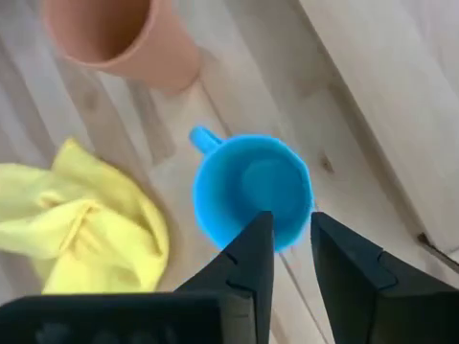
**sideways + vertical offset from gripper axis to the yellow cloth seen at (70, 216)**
Left: 204 mm; down: 90 mm.

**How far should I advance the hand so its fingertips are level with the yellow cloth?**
~172 mm.

